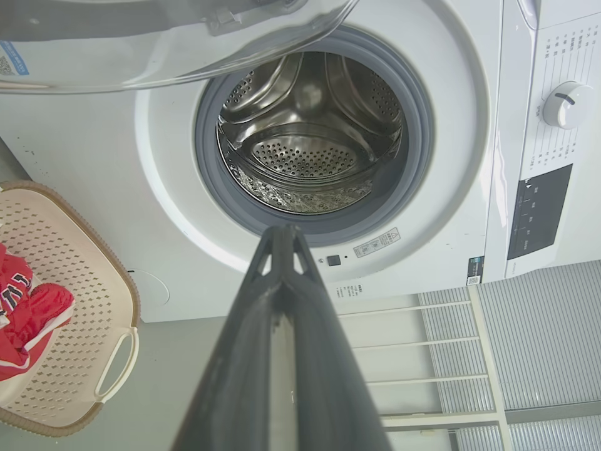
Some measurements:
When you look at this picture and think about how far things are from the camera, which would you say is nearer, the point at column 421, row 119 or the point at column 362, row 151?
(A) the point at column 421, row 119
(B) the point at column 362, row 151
(A)
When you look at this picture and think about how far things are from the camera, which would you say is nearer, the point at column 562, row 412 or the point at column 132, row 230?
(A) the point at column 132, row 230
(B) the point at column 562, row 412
(A)
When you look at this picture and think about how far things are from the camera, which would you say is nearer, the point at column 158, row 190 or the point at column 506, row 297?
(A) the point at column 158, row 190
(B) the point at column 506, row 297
(A)
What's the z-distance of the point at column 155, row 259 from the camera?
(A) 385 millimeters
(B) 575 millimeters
(B)
